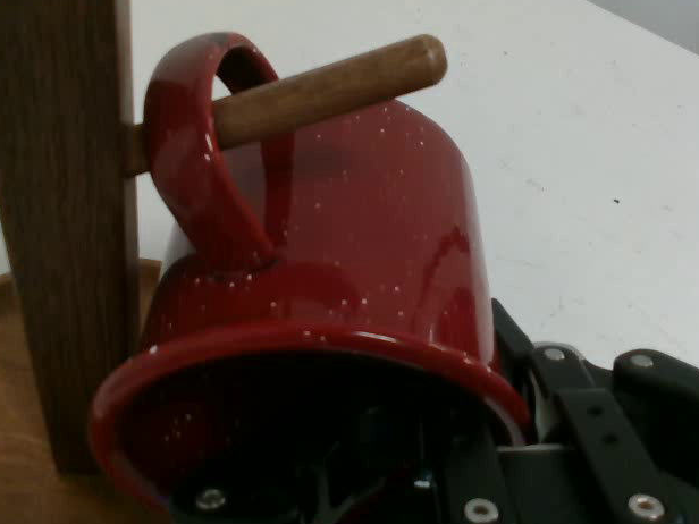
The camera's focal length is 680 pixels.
> Who's farther from the camera here, pixel column 41, row 271 or pixel column 498, row 208?
pixel column 498, row 208
> Between pixel column 498, row 208 and pixel column 76, row 98, what's the distance?
24.4 cm
> quick q: pixel column 76, row 98 under 5 cm from the cam? Answer yes or no.
no
> Pixel column 471, row 145 or pixel column 146, row 270: which one is nearer the camera?
pixel column 146, row 270
